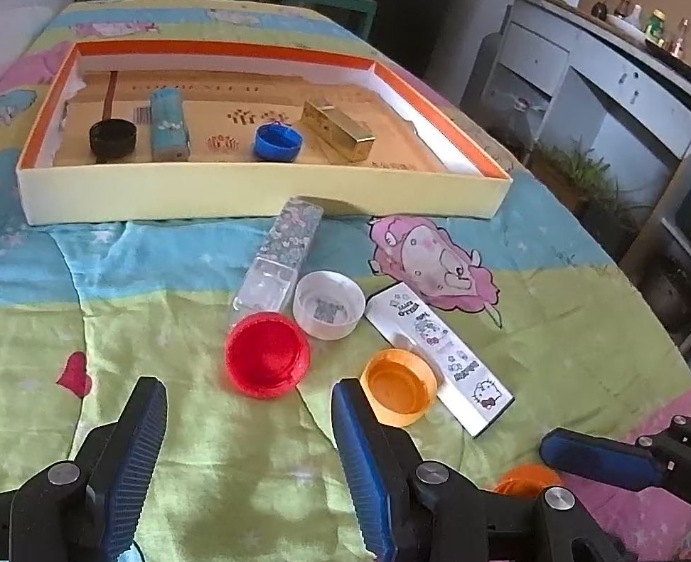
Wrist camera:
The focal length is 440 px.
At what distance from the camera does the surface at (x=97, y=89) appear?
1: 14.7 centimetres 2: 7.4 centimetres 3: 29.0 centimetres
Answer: 3
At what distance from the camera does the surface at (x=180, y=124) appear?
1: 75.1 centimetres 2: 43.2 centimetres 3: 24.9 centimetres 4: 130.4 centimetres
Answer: 3
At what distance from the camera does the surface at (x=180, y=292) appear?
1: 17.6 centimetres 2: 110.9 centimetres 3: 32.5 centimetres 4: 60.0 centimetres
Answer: 1
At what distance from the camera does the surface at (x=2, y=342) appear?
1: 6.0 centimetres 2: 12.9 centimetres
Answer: 2
